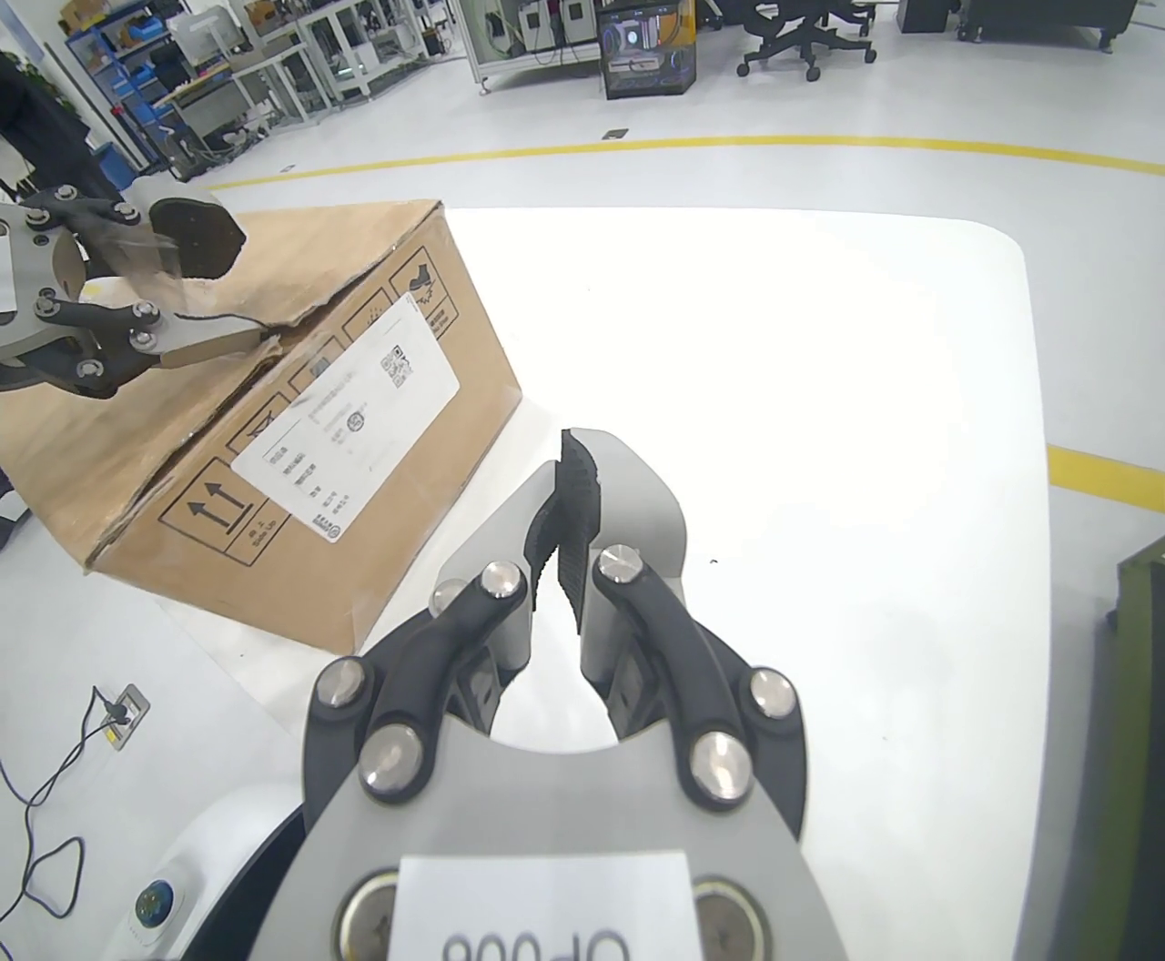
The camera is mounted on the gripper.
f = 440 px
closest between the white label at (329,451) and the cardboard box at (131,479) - the cardboard box
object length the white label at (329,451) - 127 mm
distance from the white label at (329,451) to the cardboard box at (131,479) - 79 mm
